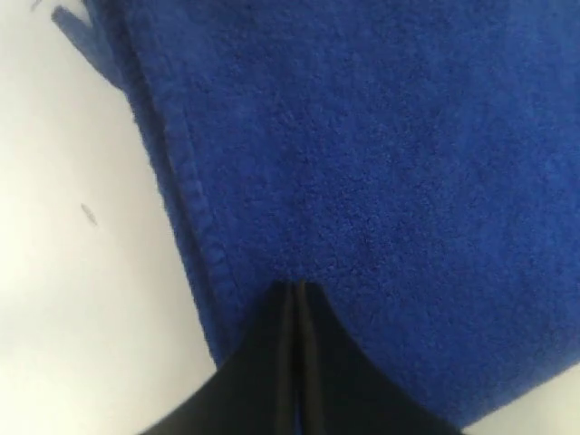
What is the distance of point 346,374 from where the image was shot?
75mm

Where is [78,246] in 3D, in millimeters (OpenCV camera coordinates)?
(-57, 13, 123)

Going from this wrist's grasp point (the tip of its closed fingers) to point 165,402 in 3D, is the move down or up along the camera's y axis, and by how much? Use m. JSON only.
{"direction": "down", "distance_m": 0.028}

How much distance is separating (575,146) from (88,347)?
16.0 centimetres

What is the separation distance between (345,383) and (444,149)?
0.278 feet

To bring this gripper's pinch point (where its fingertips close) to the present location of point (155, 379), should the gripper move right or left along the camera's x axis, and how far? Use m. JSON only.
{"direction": "left", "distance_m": 0.040}

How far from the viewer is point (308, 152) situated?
12.3 centimetres

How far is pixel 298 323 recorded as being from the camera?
0.094 meters

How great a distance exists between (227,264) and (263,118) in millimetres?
40

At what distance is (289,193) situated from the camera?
0.122 m

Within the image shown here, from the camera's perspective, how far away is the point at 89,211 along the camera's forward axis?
0.123 m

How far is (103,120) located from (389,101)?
8.0 cm

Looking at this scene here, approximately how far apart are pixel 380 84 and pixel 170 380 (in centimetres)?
10.5

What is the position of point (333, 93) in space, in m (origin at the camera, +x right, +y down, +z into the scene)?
(0.013, -0.029, 0.124)

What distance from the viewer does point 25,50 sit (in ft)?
0.385

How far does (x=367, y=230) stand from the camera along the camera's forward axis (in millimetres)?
128

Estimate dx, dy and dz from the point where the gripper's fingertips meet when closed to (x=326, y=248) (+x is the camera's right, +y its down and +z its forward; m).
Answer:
(0.009, -0.017, 0.005)

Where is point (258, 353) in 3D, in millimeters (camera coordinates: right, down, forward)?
(-5, 29, 82)

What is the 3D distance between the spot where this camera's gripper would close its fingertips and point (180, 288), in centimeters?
3.5

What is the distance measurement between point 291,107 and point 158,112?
35 mm

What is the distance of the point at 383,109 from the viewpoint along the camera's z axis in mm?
128

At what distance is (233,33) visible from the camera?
11.5 cm
